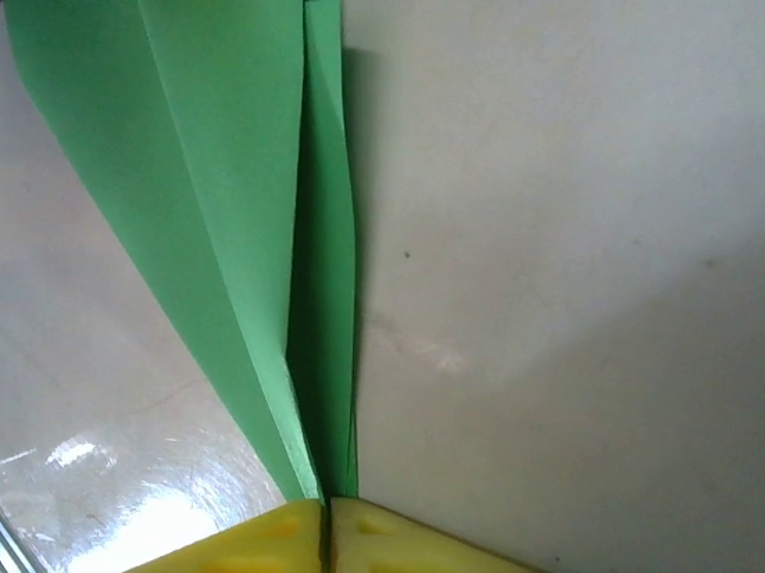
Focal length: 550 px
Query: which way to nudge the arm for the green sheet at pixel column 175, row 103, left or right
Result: left
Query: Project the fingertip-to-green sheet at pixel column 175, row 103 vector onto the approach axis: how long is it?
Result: roughly 1 inch
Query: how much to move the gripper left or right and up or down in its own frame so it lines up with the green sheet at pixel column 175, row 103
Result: left by 0.025 m and up by 0.066 m
